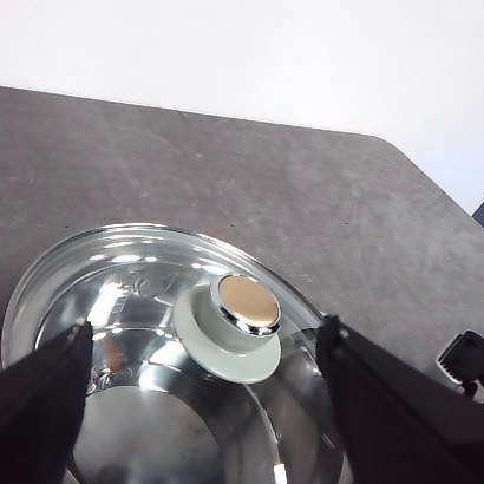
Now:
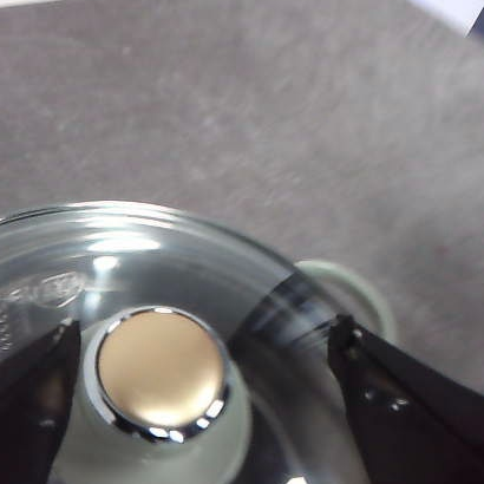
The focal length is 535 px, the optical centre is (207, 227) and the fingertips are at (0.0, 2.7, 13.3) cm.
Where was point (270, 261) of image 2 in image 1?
[297, 302]
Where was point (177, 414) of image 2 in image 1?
[254, 322]
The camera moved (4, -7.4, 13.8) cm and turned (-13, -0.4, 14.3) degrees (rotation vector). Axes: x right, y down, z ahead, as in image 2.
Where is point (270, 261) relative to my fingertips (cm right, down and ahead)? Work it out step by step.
Match in image 1: (297, 302)
Lens distortion: small
Corrected for the turn = (297, 302) rotated by (13, 0.4, -14.3) degrees = (301, 156)
Shift in y = 156 - 261 = -105 px
Pixels from centre = 156 - 227 = -71 px
Depth = (focal length * move down - pixels from centre * move ahead) / shift = (535 * (-7.4) - (-71) * 13.8) / (-105) = (-3959 - (-979.8)) / (-105) = -2979.2 / (-105) = 28.4 cm
Right of the camera = (x - centre x) * depth / focal length = (270 - 207) * 28.4 / 535 = 3.3 cm
Down from the camera = (y - centre y) * depth / focal length = (261 - 227) * 28.4 / 535 = 1.8 cm
Offset = (right, down, depth) - fingertips = (3.3, 1.8, 28.4) - (0.0, 2.7, 13.3) = (3.3, -0.9, 15.1) cm
Between the fingers? no
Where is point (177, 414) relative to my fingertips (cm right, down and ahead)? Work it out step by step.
Match in image 1: (254, 322)
Lens distortion: small
Corrected for the turn = (254, 322) rotated by (13, 0.4, -14.3) degrees = (264, 186)
Shift in y = 186 - 414 = -228 px
Pixels from centre = 186 - 227 = -41 px
Depth = (focal length * move down - pixels from centre * move ahead) / shift = (535 * (-7.4) - (-41) * 13.8) / (-228) = (-3959 - (-565.8)) / (-228) = -3393.2 / (-228) = 14.9 cm
Right of the camera = (x - centre x) * depth / focal length = (177 - 207) * 14.9 / 535 = -0.8 cm
Down from the camera = (y - centre y) * depth / focal length = (414 - 227) * 14.9 / 535 = 5.2 cm
Offset = (right, down, depth) - fingertips = (-0.8, 5.2, 14.9) - (0.0, 2.7, 13.3) = (-0.8, 2.5, 1.6) cm
Between the fingers? no
